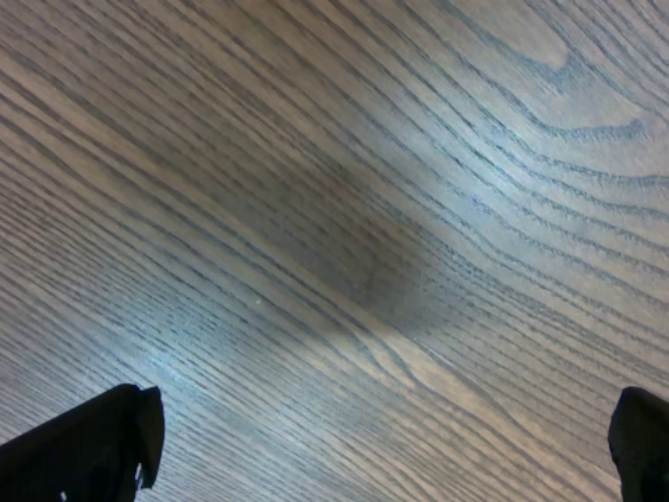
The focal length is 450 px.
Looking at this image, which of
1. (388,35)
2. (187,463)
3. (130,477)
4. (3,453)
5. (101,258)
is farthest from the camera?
(187,463)

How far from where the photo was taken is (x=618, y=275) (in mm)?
180

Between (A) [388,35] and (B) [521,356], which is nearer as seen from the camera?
(A) [388,35]

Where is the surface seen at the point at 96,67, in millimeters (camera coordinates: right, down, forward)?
(-84, -65, 166)

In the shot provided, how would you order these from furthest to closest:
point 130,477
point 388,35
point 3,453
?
1. point 388,35
2. point 130,477
3. point 3,453

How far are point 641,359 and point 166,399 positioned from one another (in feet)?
0.69

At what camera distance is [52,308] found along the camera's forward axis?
0.624 ft

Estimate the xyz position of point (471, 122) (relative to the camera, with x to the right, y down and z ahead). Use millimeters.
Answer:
(52, -48, 167)

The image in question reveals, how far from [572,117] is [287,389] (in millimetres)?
159

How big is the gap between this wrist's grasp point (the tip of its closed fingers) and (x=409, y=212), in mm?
97

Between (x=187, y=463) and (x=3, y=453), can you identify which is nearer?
(x=3, y=453)

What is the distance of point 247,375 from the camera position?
0.643 ft

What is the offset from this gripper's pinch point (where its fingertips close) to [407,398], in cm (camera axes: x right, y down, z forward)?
(2.6, 3.1, 10.2)

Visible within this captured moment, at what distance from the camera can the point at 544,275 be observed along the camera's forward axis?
7.11 inches

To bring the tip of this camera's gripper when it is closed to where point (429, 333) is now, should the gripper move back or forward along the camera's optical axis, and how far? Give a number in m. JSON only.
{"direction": "forward", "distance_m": 0.094}

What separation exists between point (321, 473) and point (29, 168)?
17.3 cm

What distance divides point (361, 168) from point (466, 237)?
0.164 feet

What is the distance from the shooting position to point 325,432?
0.20 m

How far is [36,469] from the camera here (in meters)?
0.07

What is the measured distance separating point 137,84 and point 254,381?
125mm

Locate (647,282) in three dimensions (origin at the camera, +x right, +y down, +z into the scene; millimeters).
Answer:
(132, 13, 180)

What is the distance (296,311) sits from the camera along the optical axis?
188mm

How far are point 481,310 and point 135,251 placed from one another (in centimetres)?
14.1

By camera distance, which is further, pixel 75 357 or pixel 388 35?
pixel 75 357

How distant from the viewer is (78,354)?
195 mm

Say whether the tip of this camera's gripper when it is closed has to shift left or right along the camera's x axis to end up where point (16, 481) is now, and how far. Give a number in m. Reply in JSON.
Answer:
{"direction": "left", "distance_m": 0.050}

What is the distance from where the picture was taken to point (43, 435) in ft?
0.24
